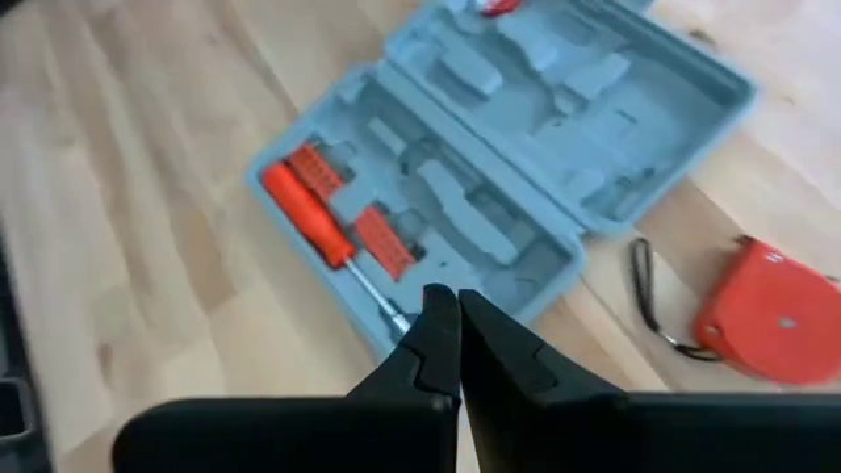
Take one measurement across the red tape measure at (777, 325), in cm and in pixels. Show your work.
Real size ≈ 5.8 cm
Opposite edges: (752, 372), (808, 268)
Apparent size = sqrt((808 - 752)^2 + (372 - 268)^2) = 118 px
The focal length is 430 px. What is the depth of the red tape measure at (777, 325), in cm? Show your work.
Depth = focal length * real size / apparent size = 430 * 5.8 / 118 = 21.1 cm
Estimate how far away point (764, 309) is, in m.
0.204
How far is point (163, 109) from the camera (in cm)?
36.3
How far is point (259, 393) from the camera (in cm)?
27.3
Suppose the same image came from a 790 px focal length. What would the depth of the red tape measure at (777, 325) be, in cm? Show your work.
Depth = focal length * real size / apparent size = 790 * 5.8 / 118 = 38.8 cm
